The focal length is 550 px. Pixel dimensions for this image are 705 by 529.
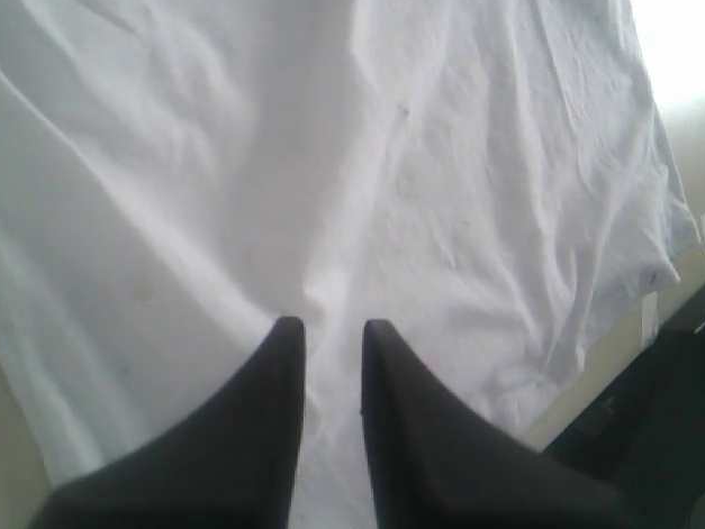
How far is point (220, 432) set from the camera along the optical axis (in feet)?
0.265

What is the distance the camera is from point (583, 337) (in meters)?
0.351

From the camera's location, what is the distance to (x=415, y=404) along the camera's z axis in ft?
0.296

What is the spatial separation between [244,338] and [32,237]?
3.17 inches

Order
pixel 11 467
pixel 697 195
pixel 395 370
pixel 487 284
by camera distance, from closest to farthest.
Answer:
pixel 395 370, pixel 11 467, pixel 487 284, pixel 697 195

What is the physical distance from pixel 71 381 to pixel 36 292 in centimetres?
3.1

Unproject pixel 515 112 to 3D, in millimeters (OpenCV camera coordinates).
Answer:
(93, -86, 314)

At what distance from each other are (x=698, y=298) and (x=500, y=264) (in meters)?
0.237

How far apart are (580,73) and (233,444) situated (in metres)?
0.352

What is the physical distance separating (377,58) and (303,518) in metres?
0.203

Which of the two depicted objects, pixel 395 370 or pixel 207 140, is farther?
pixel 207 140

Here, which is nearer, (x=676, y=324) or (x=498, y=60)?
(x=498, y=60)

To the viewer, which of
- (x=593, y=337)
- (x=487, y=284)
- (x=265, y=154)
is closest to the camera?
(x=265, y=154)

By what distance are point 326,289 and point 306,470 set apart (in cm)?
7.5

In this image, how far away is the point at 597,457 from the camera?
36.3 cm

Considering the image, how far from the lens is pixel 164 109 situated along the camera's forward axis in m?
0.196

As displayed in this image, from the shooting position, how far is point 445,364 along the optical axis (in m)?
0.278

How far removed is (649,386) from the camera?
392 millimetres

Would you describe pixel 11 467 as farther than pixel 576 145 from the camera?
No

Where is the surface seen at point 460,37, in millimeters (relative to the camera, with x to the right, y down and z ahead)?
(57, -120, 289)

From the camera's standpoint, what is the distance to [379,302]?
250 millimetres

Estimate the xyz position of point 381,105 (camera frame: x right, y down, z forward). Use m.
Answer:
(0.014, -0.074, 0.255)

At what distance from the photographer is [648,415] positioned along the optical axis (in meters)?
0.391
